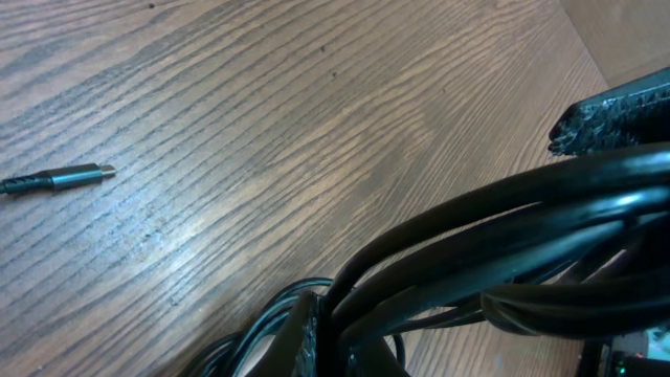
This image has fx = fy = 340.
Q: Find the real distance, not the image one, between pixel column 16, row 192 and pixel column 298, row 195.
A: 5.8 inches
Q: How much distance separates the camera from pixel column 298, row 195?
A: 9.4 inches
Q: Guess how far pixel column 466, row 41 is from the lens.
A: 16.3 inches
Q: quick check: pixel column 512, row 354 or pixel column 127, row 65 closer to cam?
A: pixel column 127, row 65
